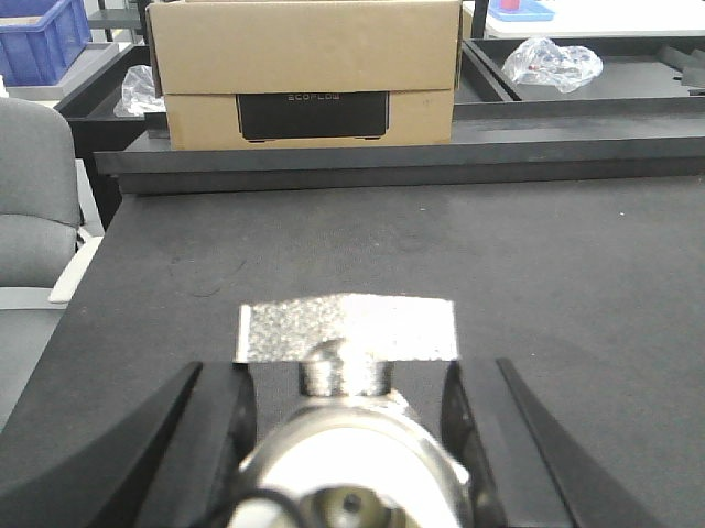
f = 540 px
camera distance: the grey chair @ (x=34, y=220) less than point (x=208, y=369)? -> no
Pick the farther one: point (x=610, y=249) or the silver valve @ (x=353, y=451). -> point (x=610, y=249)
What's the z-distance of the belt @ (x=329, y=242) from the camera? In inches, please. No need to be exact. -> 32 inches
What's the as-the-crow-flies distance from the belt @ (x=329, y=242) to the silver valve @ (x=353, y=451)? In inches, please. No need to be exact. -> 29 inches
